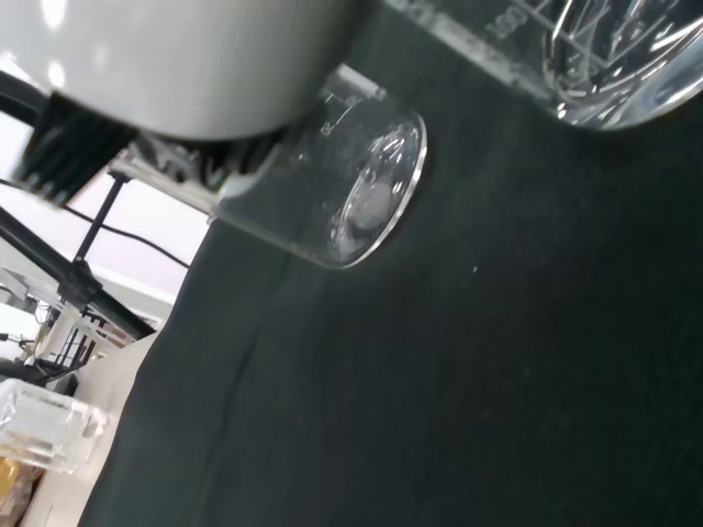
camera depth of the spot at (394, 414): 6.5 in.
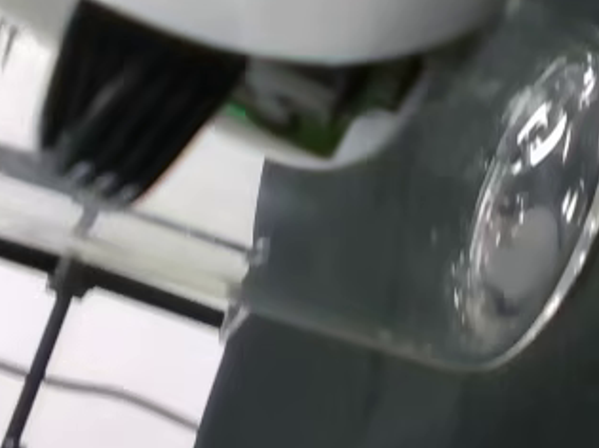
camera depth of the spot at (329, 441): 11.1 in.
